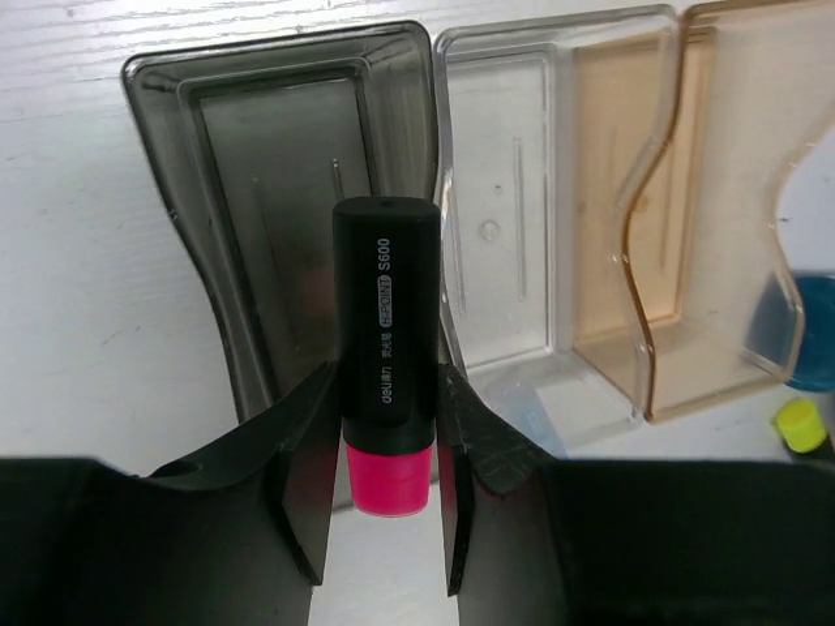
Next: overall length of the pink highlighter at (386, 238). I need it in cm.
9
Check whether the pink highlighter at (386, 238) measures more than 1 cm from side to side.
Yep.
